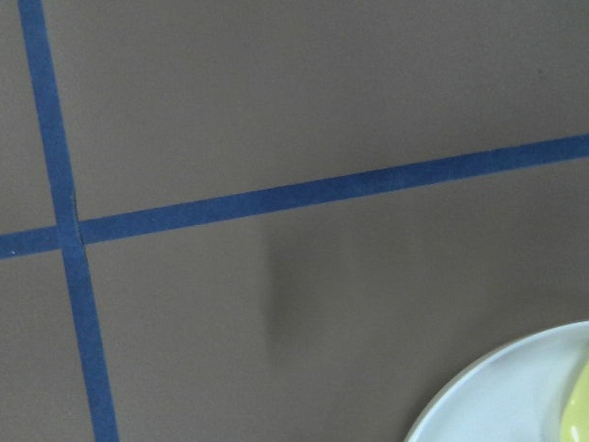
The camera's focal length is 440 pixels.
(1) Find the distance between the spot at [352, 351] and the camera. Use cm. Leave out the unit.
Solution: 19.4
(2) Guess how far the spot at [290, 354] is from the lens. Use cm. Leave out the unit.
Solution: 19.4
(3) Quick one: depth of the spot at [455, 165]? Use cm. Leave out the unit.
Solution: 19.4
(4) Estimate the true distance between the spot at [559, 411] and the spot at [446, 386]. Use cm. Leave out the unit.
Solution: 5.3
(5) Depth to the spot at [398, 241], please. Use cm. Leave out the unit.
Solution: 19.4
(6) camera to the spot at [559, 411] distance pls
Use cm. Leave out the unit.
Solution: 19.0
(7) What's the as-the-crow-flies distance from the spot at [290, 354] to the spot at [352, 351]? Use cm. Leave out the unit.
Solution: 2.7
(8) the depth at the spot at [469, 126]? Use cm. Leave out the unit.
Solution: 19.4
